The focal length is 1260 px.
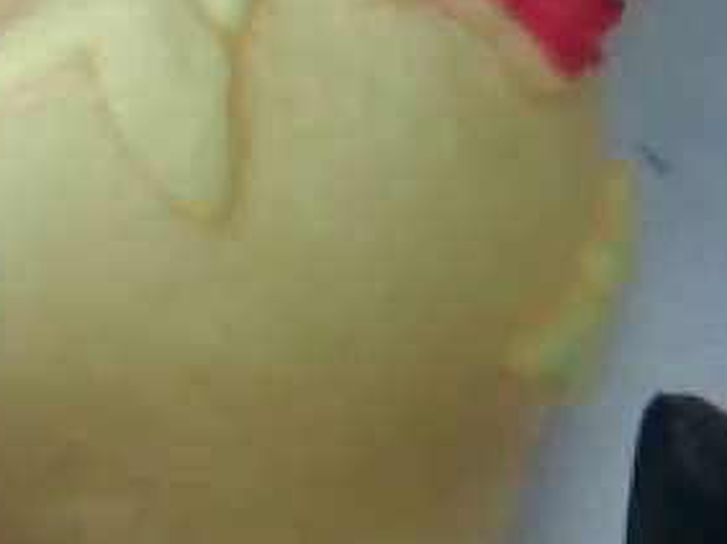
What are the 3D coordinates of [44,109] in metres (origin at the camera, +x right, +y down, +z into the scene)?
(-0.032, -0.016, 0.124)

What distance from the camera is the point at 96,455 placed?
12.0cm

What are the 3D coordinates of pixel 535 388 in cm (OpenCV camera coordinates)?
(1.8, 1.2, 13.8)

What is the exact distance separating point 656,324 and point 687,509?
2.85 inches

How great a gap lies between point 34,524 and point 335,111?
4.9 centimetres

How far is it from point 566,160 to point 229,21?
0.039 metres

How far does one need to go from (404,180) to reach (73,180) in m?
0.033

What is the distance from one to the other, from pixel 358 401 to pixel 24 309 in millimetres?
34

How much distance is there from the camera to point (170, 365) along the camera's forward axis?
121 millimetres

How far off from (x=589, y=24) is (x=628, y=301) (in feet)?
0.205

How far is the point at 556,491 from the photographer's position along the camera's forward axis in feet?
0.595

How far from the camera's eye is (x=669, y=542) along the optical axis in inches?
4.64

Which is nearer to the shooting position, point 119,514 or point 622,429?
point 119,514

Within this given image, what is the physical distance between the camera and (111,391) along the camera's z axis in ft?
0.394

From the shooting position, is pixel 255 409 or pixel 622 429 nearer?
pixel 255 409

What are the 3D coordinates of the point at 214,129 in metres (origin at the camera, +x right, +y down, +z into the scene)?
(-0.014, -0.014, 0.122)

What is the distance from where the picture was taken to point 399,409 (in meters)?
0.129

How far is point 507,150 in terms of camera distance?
13.3 centimetres

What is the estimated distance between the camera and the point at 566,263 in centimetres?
13.8

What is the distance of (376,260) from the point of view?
0.417ft
